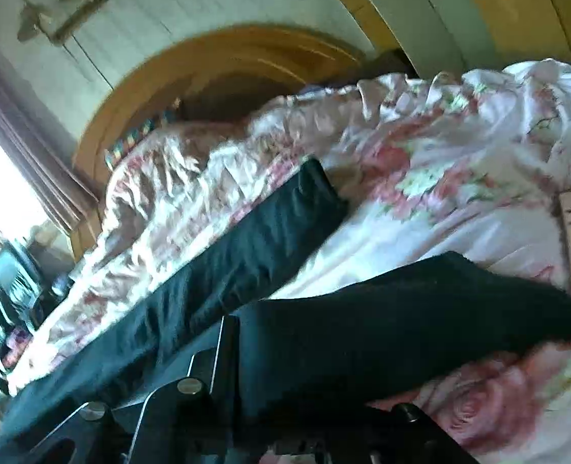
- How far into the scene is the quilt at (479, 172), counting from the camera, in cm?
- 21.2 cm from the camera.
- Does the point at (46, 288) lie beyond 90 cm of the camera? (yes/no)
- Yes
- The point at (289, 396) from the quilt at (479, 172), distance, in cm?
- They're about 22.2 cm apart.
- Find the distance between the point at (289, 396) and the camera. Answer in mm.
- It's 83 mm away.
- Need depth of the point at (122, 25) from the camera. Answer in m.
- Approximately 1.357 m.
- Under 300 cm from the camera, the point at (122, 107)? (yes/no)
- Yes
